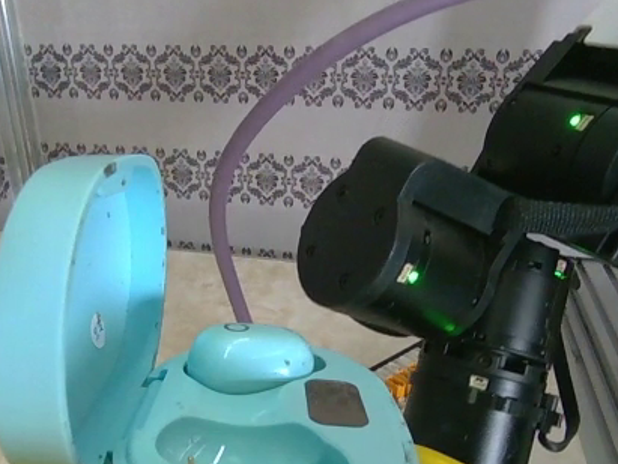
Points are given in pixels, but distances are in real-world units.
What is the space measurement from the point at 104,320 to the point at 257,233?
728 mm

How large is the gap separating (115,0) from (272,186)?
0.302 metres

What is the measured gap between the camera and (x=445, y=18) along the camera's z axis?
26.35 inches

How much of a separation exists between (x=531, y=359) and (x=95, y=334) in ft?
0.703

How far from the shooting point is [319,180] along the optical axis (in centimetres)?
76.9

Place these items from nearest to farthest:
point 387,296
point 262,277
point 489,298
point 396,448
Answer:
point 396,448 → point 387,296 → point 489,298 → point 262,277

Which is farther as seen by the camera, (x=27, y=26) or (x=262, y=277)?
(x=27, y=26)

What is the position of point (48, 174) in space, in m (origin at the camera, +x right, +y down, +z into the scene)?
(-0.029, -0.006, 0.065)

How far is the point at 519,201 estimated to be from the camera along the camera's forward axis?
0.762 feet

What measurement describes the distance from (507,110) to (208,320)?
15.48 inches

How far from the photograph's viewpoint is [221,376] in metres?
0.091

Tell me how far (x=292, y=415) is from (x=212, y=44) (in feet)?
2.305

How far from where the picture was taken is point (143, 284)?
0.334 feet

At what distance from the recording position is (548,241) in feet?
0.837

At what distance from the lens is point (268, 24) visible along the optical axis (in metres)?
0.706

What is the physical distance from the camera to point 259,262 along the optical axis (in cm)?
71.8

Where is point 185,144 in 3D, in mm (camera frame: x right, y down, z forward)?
(-165, -115, 785)

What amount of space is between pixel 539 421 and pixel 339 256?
0.384 ft

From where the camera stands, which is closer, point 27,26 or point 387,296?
point 387,296

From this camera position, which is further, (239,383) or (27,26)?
(27,26)

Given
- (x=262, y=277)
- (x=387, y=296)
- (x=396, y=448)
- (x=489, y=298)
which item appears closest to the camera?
(x=396, y=448)

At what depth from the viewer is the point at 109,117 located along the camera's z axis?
79.1 cm

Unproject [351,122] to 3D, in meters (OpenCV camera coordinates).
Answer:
(0.049, -0.132, 0.732)
